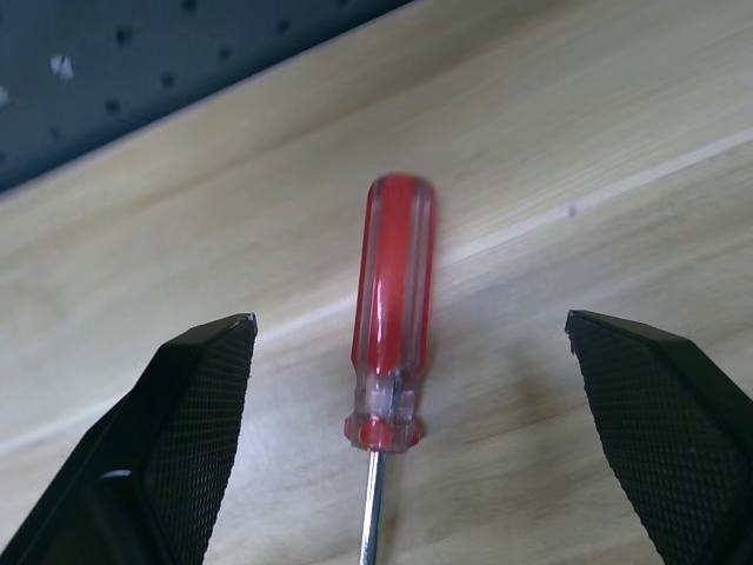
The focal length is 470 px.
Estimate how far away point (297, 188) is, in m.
0.176
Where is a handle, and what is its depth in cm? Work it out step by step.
Location: (395, 296)
Edge pixels: (380, 450), (405, 174)
Size in the image = √((405 - 380)² + (450 - 174)²) = 277 px
True size ≈ 8.8 cm
Distance = focal length · true size / size in the image = 470 · 8.8 / 277 = 14.9 cm
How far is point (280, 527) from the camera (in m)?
0.152
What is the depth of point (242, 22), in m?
0.165
